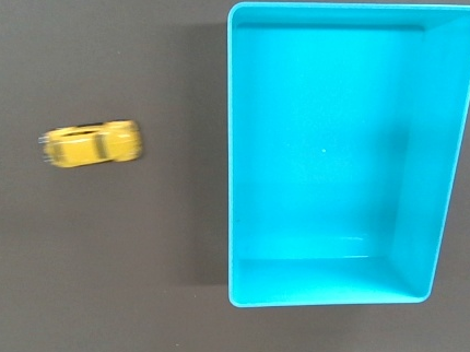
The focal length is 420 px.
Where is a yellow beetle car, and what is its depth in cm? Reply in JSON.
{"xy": [92, 145], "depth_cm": 48.4}
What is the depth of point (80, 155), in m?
0.489
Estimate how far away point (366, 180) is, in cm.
55.2
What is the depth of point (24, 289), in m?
0.583
